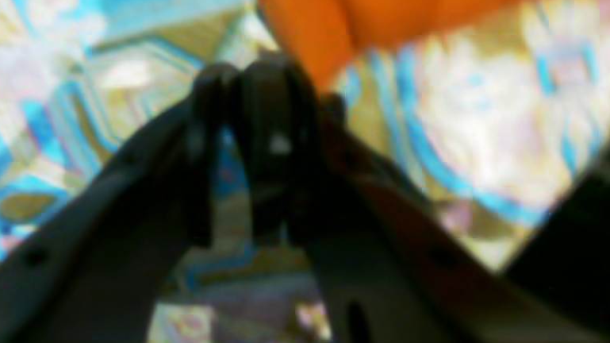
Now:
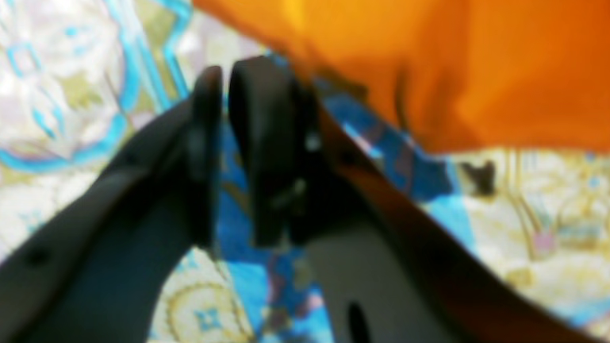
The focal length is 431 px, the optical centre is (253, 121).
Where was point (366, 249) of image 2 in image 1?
on the gripper
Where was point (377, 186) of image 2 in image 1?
on the gripper
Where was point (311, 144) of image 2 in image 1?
on the gripper
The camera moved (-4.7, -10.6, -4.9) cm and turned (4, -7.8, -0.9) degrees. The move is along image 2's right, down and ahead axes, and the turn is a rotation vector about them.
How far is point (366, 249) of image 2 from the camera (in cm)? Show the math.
In image 1: it moves with the camera, so can't triangulate
Depth by eye ≈ 7.4 cm
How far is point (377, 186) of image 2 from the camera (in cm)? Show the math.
In image 1: it moves with the camera, so can't triangulate
Depth by eye ≈ 8.0 cm
